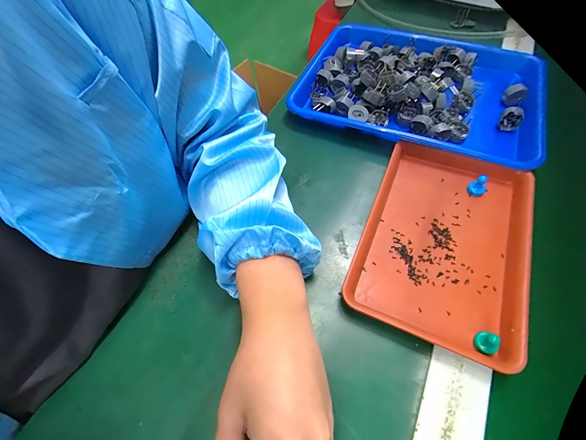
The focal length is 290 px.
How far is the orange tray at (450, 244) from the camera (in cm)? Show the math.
Endpoints: (342, 285), (527, 355)
Actual size ≈ 21.4 cm
Size in the image = √((527 − 342)² + (355 − 285)²) = 198 px
Depth = focal length × actual size / size in the image = 290 × 21.4 / 198 = 31.3 cm
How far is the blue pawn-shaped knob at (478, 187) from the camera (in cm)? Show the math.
Endpoints: (479, 175), (479, 196)
Actual size ≈ 2.5 cm
Size in the image = 196 − 175 = 21 px
Depth = focal length × actual size / size in the image = 290 × 2.5 / 21 = 34.5 cm
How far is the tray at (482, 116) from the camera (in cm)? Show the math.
Endpoints: (287, 93), (546, 152)
Actual size ≈ 40.0 cm
Size in the image = √((546 − 287)² + (152 − 93)²) = 266 px
Depth = focal length × actual size / size in the image = 290 × 40.0 / 266 = 43.6 cm
